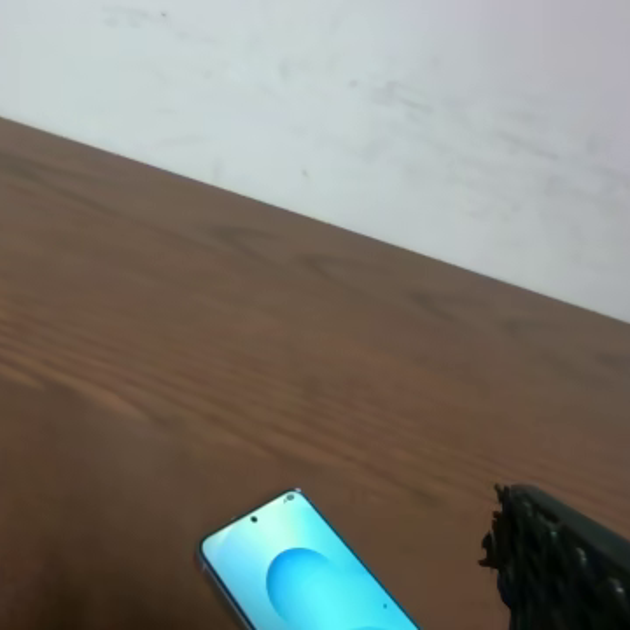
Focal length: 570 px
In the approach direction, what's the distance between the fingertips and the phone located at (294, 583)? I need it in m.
0.106 m
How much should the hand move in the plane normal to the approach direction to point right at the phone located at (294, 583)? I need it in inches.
right 1.1 in / down 5.9 in
